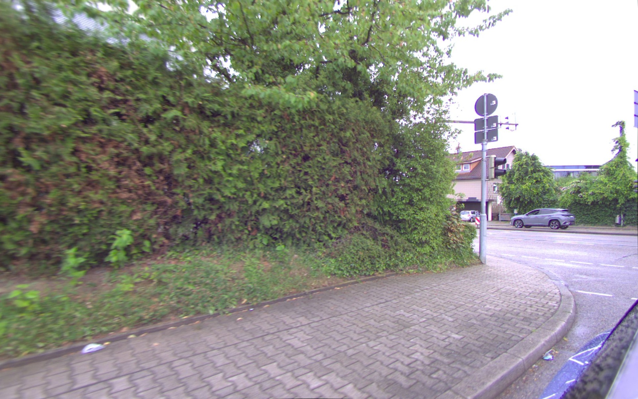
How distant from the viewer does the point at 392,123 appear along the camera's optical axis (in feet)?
25.5

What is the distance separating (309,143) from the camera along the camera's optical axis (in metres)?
4.91

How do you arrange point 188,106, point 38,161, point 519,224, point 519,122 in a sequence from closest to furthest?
1. point 38,161
2. point 188,106
3. point 519,122
4. point 519,224

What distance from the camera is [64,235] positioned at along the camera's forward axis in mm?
3451

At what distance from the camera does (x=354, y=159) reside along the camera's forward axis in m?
5.67

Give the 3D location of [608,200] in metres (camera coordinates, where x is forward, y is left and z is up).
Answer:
(28.84, -25.69, -0.41)

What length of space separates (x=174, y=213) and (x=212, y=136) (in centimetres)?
127

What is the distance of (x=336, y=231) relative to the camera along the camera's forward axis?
5.59m

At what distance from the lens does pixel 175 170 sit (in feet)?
13.0

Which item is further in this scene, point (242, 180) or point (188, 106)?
point (242, 180)

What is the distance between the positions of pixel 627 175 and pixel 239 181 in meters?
35.7

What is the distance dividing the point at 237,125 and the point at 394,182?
3.91 metres

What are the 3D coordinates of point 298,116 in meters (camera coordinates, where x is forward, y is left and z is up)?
(4.89, 0.24, 1.13)

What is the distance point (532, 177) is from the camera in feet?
112

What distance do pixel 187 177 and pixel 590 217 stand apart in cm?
3753

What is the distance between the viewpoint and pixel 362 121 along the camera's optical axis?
618 centimetres

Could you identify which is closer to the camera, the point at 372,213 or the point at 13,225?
the point at 13,225

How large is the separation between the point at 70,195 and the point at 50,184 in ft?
0.63

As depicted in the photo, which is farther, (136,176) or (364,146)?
(364,146)

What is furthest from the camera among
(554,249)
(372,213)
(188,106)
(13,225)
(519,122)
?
(519,122)

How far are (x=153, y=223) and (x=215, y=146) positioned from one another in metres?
1.21

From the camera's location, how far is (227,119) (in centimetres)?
449

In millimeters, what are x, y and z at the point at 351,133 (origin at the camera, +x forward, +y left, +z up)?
(5477, -608, 997)
